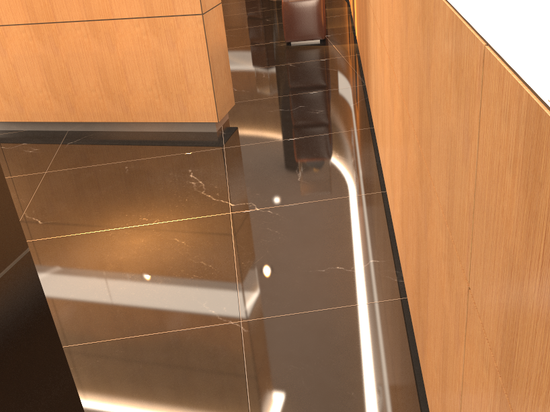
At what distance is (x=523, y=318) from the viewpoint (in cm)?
90

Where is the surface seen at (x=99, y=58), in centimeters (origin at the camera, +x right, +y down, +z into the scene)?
(-137, -116, 460)

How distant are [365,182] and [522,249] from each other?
287 cm

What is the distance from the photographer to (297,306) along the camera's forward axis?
8.99 ft

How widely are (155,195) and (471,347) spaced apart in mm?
2852

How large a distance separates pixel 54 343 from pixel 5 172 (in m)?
3.13

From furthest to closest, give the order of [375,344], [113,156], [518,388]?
1. [113,156]
2. [375,344]
3. [518,388]

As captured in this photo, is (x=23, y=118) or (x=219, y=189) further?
(x=23, y=118)

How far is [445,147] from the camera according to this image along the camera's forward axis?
1458mm

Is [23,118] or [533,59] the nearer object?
[533,59]

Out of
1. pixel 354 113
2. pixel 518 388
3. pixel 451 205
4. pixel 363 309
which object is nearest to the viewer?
pixel 518 388

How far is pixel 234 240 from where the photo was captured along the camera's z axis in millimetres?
3282

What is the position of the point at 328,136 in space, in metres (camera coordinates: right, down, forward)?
(0.40, -0.51, 4.42)

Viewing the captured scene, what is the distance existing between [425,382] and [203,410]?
0.82 metres

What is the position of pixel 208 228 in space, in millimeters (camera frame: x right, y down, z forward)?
(-386, 127, 3427)

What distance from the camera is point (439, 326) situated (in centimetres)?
171

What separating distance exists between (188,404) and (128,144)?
281 cm

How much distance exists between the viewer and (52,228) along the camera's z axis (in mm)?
3603

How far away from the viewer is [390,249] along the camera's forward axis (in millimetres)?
3070

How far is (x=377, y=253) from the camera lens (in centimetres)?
305

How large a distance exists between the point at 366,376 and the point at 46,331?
123cm

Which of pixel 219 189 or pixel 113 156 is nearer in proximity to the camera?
pixel 219 189

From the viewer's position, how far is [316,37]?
22.3 feet
